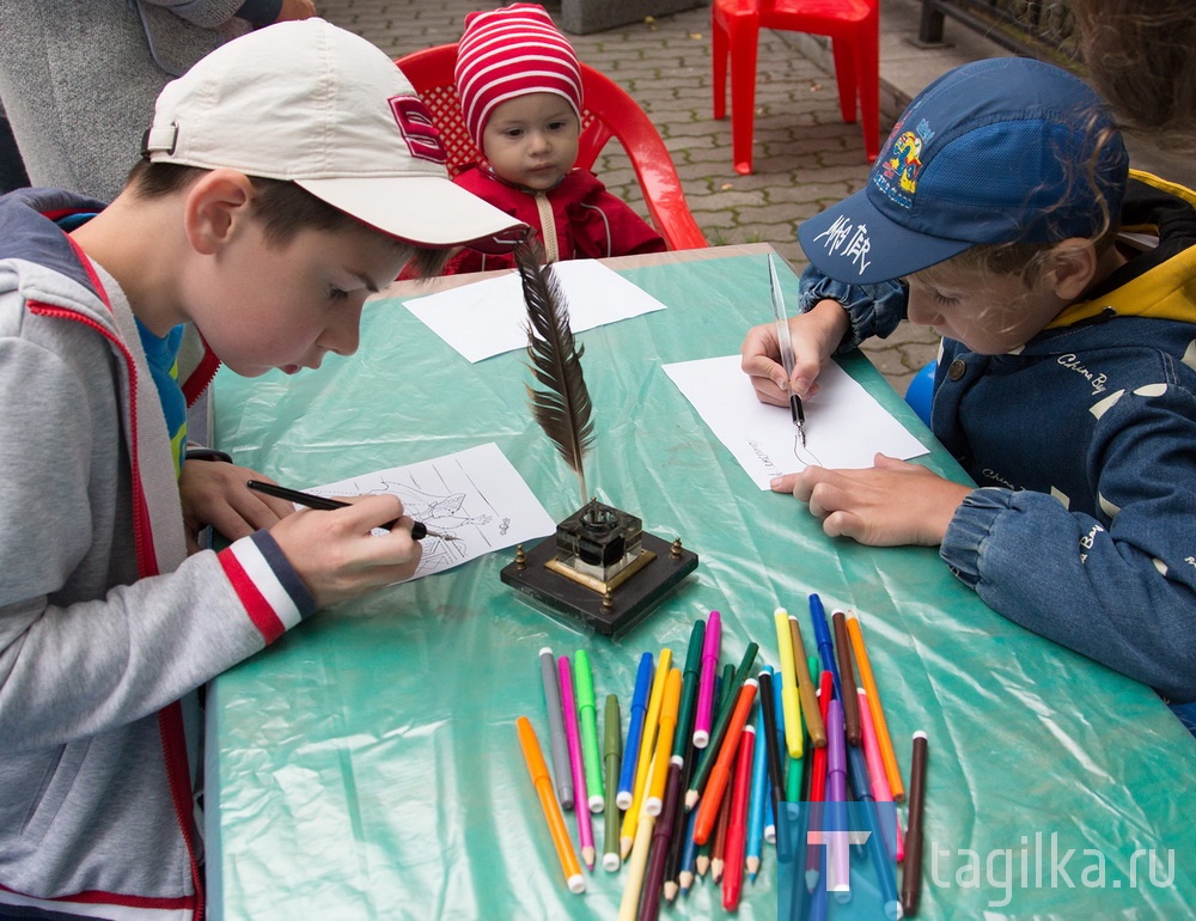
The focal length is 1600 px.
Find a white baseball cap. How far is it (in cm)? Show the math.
Position in the image: (322, 129)
Edges: (182, 75), (519, 223)
Size in the image = sqrt((519 - 182)^2 + (223 - 75)^2) = 368 px
Physical size ≈ 22.6 cm
Distance = focal length * physical size / size in the image = 1600 * 22.6 / 368 = 98.3 cm
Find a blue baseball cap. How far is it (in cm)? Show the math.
Position in the image: (977, 172)
Edges: (803, 249), (1109, 115)
Size in the image = sqrt((1109 - 803)^2 + (249 - 115)^2) = 334 px
Physical size ≈ 22.5 cm
Distance = focal length * physical size / size in the image = 1600 * 22.5 / 334 = 107.8 cm
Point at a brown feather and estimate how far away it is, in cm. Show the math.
Position in the image: (554, 364)
Edges: (530, 242), (585, 502)
Size in the image = sqrt((585 - 530)^2 + (502 - 242)^2) = 266 px
Physical size ≈ 17.8 cm
Distance = focal length * physical size / size in the image = 1600 * 17.8 / 266 = 107.1 cm
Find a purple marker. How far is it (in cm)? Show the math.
Position in the image: (575, 761)
Edges: (563, 656), (590, 868)
Size in the image = sqrt((590 - 563)^2 + (868 - 656)^2) = 214 px
Physical size ≈ 12.4 cm
Distance = focal length * physical size / size in the image = 1600 * 12.4 / 214 = 92.7 cm
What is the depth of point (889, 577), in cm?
107.9
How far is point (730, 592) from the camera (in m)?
1.07
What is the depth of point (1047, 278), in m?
1.12
